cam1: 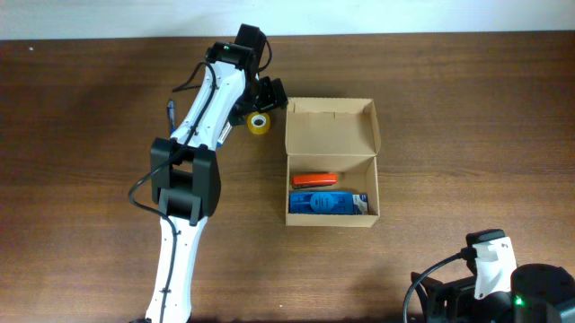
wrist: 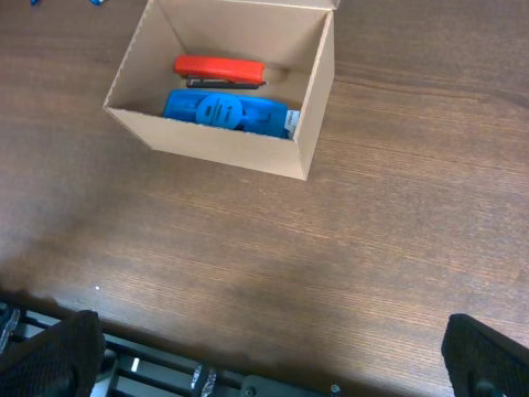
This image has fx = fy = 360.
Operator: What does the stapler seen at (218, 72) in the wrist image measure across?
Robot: Close to 33 millimeters.
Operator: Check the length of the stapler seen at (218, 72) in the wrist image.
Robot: It's about 101 millimeters long.
